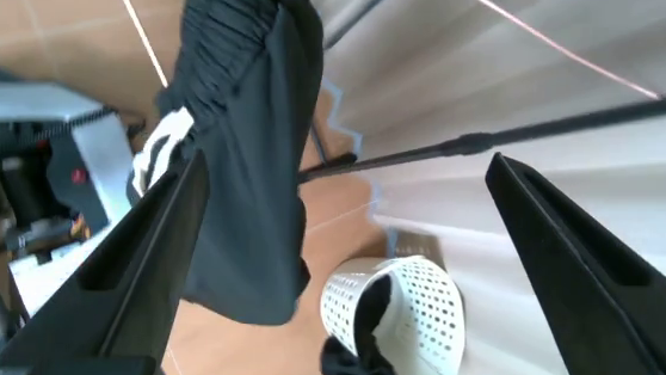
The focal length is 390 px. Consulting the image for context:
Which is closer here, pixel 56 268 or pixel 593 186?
pixel 593 186

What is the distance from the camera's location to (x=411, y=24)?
93.2 centimetres

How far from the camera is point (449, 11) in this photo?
83.9 cm

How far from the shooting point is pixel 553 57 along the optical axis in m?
0.68

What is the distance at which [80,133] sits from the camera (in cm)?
84.1

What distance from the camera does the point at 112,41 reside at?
1.09m

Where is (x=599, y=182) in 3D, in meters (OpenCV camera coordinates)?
(0.444, -0.009, 0.650)

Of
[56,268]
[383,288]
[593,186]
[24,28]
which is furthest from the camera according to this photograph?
[383,288]

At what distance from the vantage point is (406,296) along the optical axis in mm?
1331

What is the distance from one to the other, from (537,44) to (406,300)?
3.010 feet

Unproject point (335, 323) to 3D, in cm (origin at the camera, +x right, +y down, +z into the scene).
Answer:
(0.7, 39.8, 112.7)

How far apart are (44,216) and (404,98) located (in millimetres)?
918

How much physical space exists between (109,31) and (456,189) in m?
1.09

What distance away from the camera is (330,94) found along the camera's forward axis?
4.600 feet

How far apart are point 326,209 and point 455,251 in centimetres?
46.8

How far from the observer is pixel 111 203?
0.87 m

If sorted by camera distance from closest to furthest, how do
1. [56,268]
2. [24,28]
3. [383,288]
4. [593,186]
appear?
[593,186]
[56,268]
[24,28]
[383,288]

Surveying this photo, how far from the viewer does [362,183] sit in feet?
4.64

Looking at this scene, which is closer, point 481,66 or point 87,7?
point 481,66

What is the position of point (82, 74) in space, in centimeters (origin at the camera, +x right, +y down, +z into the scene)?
(-71.4, -32.2, 105.6)

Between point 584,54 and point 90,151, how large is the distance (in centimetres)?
99.5

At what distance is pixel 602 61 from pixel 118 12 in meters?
1.22

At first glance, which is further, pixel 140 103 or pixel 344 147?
pixel 344 147
